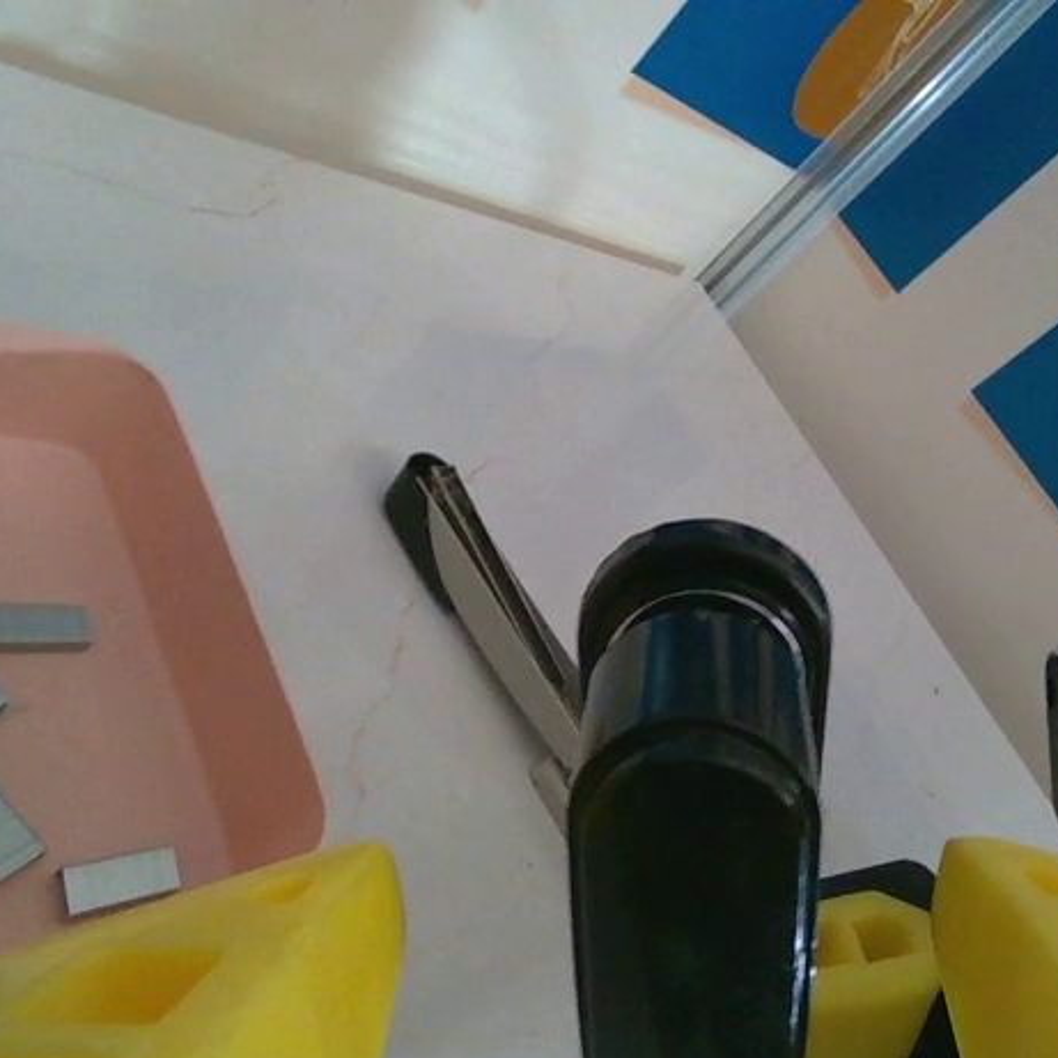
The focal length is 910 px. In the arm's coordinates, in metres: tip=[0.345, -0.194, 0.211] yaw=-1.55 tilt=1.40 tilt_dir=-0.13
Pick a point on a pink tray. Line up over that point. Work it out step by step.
Pink tray: pixel (63, 494)
Spot straight below the gripper: (668, 885)
Offset right in the picture ≈ -0.095 m
Offset up in the picture ≈ 0.182 m
Picture right, in the arm's axes = (cos(yaw), sin(yaw)) = (cos(-1.55), sin(-1.55)) = (0.021, -1.000)
Picture up, in the arm's axes = (-sin(yaw), cos(yaw)) = (1.000, 0.021)
Move = offset right × picture right + offset up × picture up = -0.095 × (0.021, -1.000) + 0.182 × (1.000, 0.021) = (0.180, 0.099) m
New position = tip + move = (0.345, -0.194) + (0.180, 0.099) = (0.525, -0.095) m
Distance to move = √(0.180² + 0.099²) = 0.205 m
Lined up already (within 0.02 m)? 0.205 ≥ 0.02, so no
